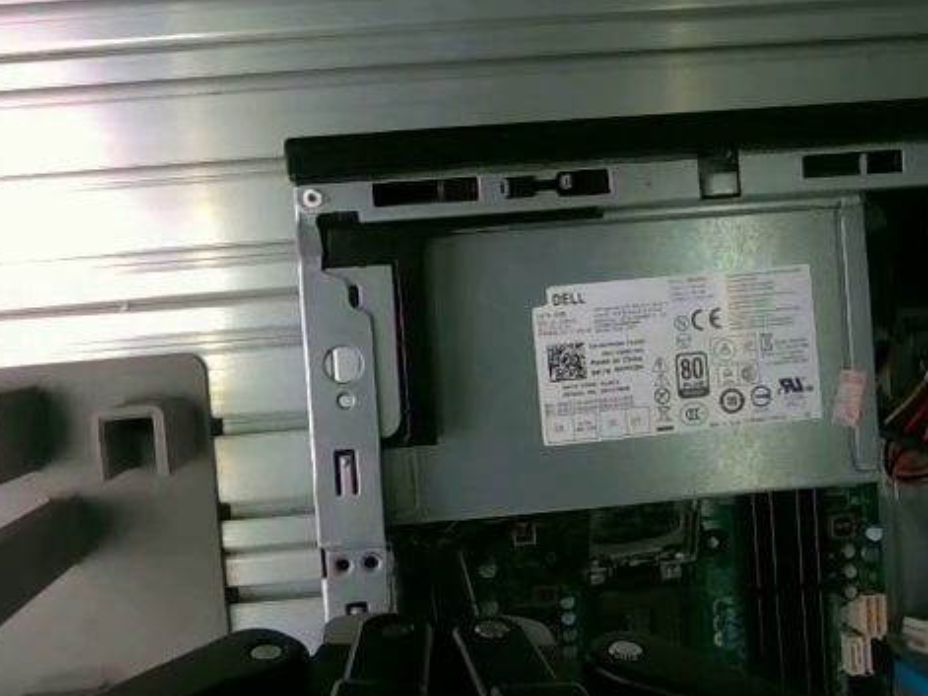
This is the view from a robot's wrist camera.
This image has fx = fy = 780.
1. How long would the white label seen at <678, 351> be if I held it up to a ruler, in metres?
Estimated 0.077 m.
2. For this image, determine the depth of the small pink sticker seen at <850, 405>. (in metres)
Looks like 0.213 m.
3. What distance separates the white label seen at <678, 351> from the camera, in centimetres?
21.1 cm from the camera.
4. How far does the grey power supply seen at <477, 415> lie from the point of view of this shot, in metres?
Close to 0.209 m.
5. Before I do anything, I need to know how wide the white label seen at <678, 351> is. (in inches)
1.7 in or so.
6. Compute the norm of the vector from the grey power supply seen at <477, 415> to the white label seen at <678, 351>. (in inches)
2.3 in or so.
